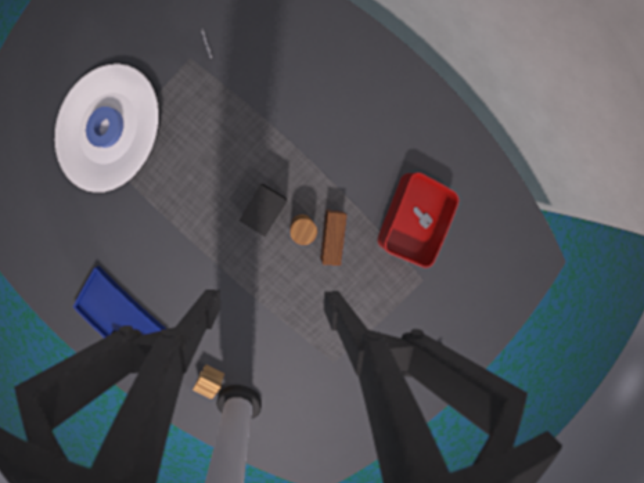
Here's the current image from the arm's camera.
> Guess how far the tray at (409,223) is from the lens. Measure in cm.
46.2cm
> Camera distance of the block at (263,209) (cm)?
37.8cm
> What depth does the camera see the cylinder at (302,230) at (cm)?
40.0cm
> Check the photo: how much farther is the spot at (430,33) than the spot at (218,230) (cm)?
6.6cm
> how far between the plate at (133,139) and the block at (263,209)
Measure in cm.
25.0cm
> Tell me the distance from the viewpoint to the plate at (133,139). Measure in cm.
37.2cm
> how far away is the spot at (533,155) from the camera in this shot
Measure in cm.
57.6cm
> Distance of the spot at (460,140) from the lens (cm)?
44.7cm
